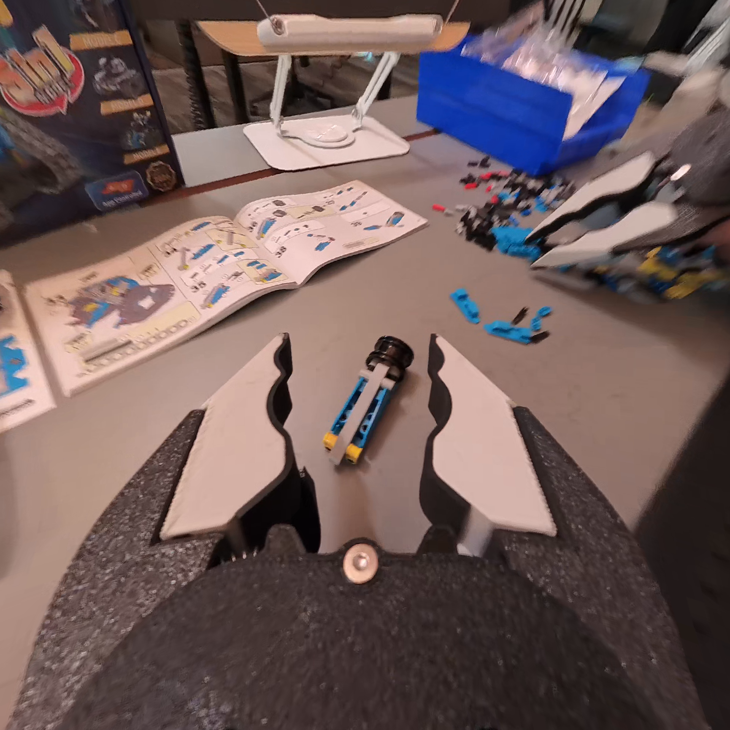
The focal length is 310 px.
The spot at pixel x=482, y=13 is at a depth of 385 mm.
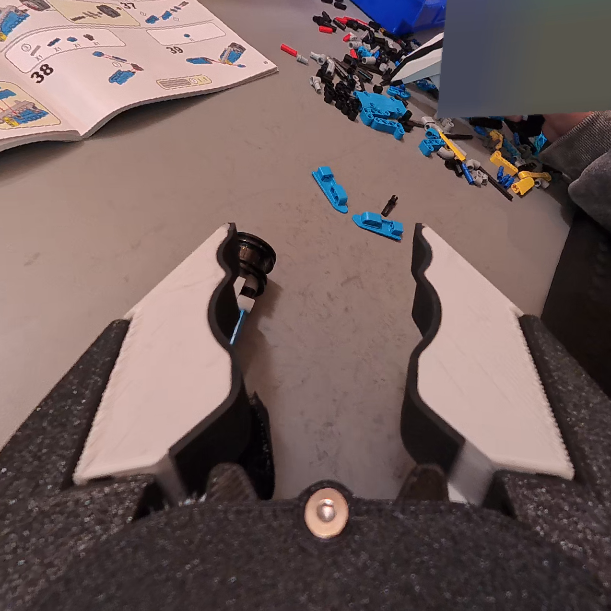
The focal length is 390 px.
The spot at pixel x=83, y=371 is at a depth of 82 mm.
